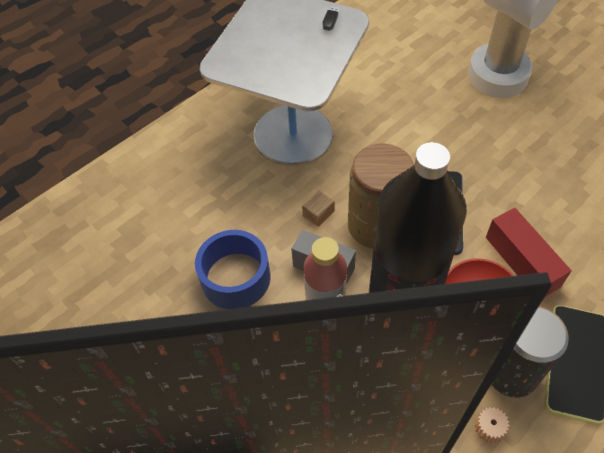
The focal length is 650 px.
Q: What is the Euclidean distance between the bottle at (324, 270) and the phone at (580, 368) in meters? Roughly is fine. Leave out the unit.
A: 0.34
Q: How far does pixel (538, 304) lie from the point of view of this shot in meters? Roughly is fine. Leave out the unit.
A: 0.36
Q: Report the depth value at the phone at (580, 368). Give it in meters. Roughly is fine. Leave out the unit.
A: 0.77
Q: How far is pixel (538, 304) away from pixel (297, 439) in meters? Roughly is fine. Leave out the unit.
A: 0.25
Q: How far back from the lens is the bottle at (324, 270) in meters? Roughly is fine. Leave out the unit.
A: 0.74
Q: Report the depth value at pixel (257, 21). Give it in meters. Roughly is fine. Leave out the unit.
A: 0.87
